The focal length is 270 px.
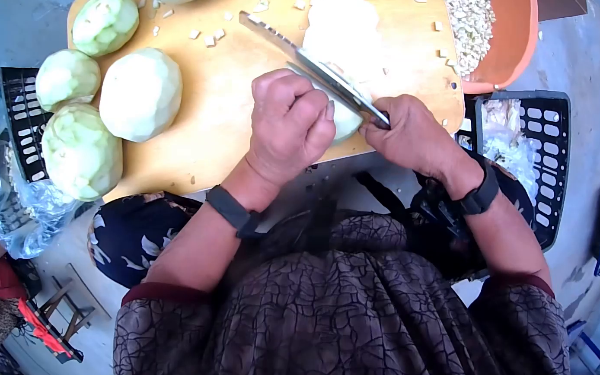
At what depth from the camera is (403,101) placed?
0.792ft

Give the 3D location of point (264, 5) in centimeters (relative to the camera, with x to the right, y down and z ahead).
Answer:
(-4.8, -23.3, 28.1)

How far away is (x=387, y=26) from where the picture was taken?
0.978 feet

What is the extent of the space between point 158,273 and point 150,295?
0.048 m

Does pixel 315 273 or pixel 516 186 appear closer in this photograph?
pixel 315 273

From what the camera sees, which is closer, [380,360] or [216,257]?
[380,360]

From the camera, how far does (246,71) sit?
312mm

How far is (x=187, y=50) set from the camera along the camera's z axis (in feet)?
0.970

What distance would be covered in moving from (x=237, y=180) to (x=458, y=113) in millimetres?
330

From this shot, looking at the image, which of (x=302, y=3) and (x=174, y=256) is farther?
(x=302, y=3)

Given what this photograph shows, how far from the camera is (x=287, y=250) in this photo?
13.29 inches

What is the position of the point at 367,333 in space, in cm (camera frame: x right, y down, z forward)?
(5.2, 11.4, 18.0)

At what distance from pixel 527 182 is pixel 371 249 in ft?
1.863

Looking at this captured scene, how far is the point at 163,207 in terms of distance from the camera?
1.010 ft

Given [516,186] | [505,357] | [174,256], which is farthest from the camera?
[516,186]

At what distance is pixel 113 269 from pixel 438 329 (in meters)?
0.334

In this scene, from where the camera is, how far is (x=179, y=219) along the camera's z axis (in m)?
0.315

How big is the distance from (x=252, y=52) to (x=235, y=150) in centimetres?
13.1

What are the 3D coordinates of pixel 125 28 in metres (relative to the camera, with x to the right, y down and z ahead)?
(-0.218, -0.197, 0.232)

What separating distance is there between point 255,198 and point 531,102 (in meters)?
0.790

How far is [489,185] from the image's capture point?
213 mm

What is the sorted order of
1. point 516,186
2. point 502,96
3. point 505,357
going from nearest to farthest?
point 505,357 → point 516,186 → point 502,96

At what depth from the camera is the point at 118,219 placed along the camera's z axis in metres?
0.247
